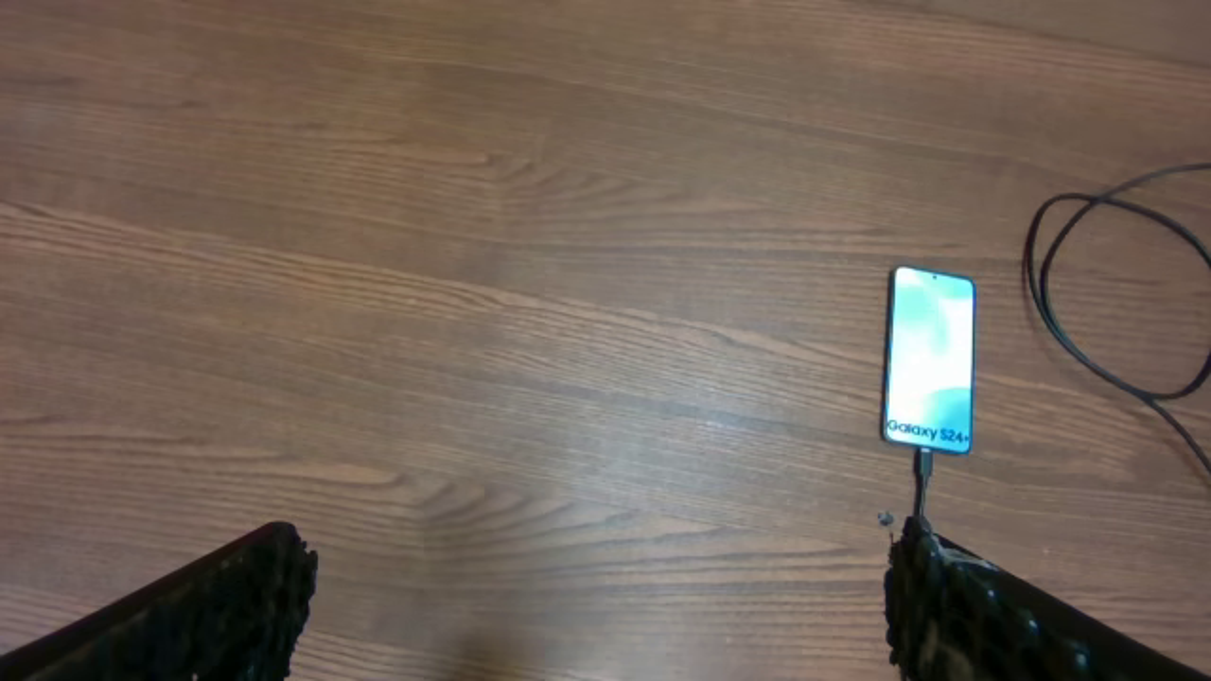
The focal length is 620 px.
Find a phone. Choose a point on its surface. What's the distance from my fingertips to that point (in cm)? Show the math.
Where the fingertips would meet: pixel (601, 560), depth: about 9.5 cm
Phone: pixel (931, 305), depth: about 54.1 cm
Ahead = object depth - fingertip depth = 54.1 - 9.5 = 44.6 cm
Right of the fingertips: about 28.8 cm
Down from the fingertips: about -6.7 cm
Distance = sqrt(ahead^2 + right^2 + down^2) = sqrt(44.6^2 + 28.8^2 + (-6.7)^2) = 53.5 cm
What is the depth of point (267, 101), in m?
0.545
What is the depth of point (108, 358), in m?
0.480
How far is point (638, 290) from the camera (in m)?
0.529
